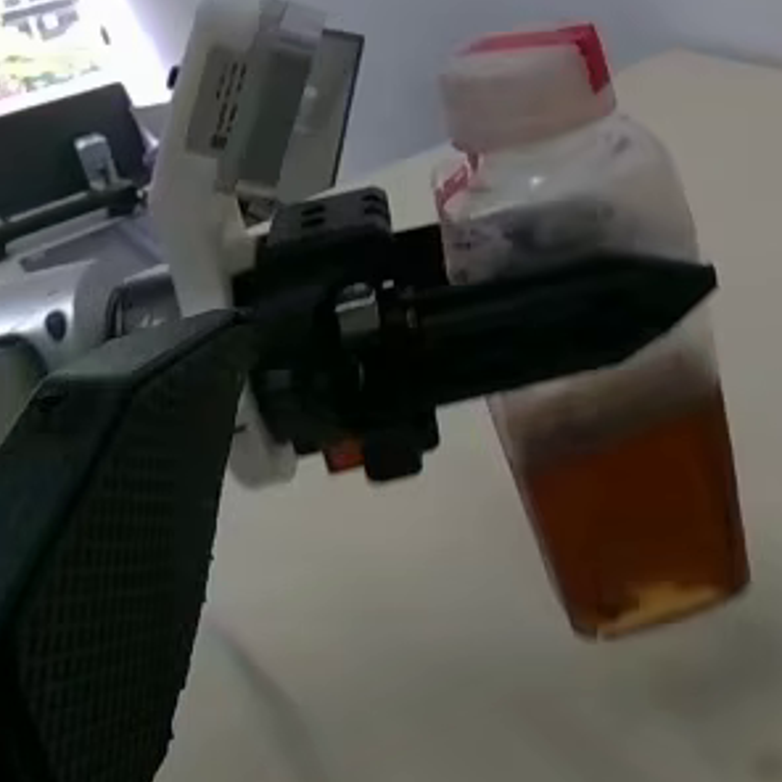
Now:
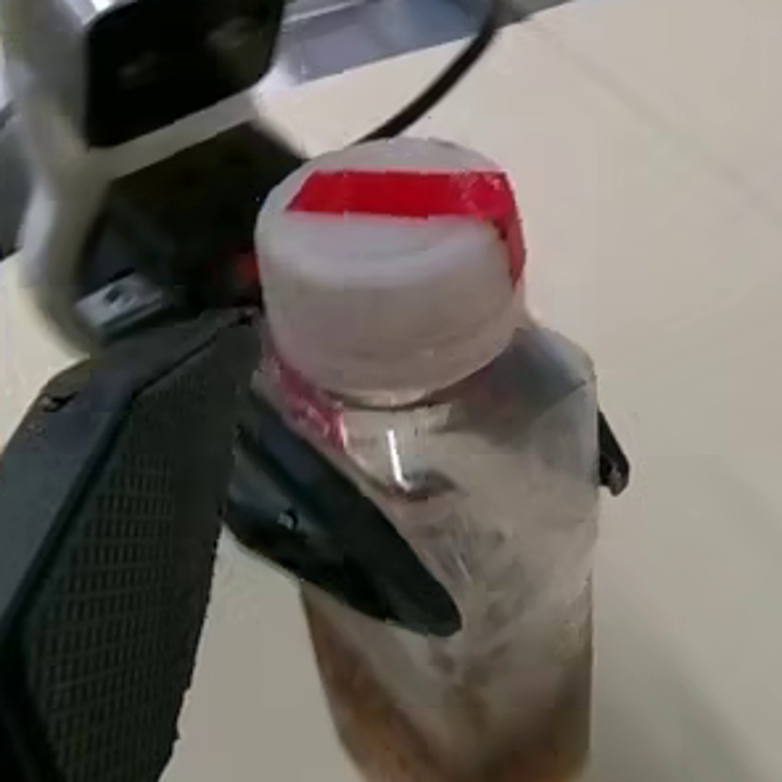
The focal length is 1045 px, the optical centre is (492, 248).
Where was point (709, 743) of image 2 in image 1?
out of view
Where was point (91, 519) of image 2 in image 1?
on the gripper
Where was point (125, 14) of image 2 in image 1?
moved
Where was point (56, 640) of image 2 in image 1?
on the gripper
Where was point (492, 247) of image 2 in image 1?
moved
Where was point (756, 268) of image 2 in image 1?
hidden
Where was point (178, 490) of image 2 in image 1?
on the gripper
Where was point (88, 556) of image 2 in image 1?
on the gripper
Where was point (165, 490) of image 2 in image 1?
on the gripper
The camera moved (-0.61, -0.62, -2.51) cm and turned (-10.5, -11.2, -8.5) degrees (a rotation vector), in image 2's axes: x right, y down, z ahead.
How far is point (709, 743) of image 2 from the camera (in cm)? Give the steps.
In image 1: out of view, so can't triangulate
Depth ≈ 27.4 cm
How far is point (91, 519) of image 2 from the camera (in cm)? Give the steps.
In image 1: it moves with the camera, so can't triangulate
Depth ≈ 6.6 cm
